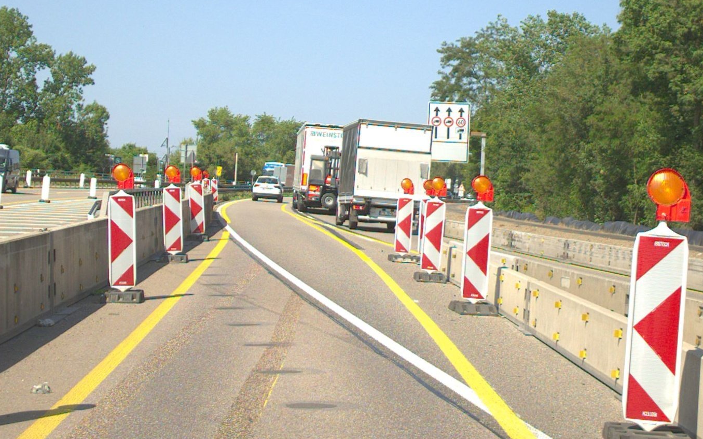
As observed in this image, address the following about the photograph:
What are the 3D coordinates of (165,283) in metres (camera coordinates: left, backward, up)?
(2.39, -22.85, -0.81)

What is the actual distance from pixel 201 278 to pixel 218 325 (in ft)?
22.6

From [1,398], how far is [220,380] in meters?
1.66

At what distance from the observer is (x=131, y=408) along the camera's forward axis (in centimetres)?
1107

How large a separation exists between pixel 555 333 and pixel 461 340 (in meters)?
1.05

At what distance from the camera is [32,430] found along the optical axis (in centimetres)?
1020

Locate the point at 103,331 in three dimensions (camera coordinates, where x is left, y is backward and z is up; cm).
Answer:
(227, -1629, -102)

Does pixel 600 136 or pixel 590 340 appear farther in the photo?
pixel 600 136

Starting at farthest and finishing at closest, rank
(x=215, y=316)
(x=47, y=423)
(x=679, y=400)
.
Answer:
(x=215, y=316), (x=47, y=423), (x=679, y=400)

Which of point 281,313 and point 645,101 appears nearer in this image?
point 281,313

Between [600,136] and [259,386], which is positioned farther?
[600,136]

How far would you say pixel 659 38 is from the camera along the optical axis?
63.8 metres

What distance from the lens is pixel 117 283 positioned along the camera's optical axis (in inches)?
871

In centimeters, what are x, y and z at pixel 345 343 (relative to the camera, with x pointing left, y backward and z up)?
(5, -1524, -106)

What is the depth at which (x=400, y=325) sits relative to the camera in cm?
1725

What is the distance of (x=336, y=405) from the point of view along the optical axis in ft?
37.1

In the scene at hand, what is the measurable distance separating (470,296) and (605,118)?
53.0 meters

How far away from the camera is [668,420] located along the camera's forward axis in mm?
9721

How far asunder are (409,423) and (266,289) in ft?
36.6

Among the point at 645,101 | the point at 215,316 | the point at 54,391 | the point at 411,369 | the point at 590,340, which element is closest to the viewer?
the point at 54,391

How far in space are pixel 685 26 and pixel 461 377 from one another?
52.8 metres

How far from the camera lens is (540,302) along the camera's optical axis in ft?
59.0

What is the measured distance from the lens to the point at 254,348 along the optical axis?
1479 cm
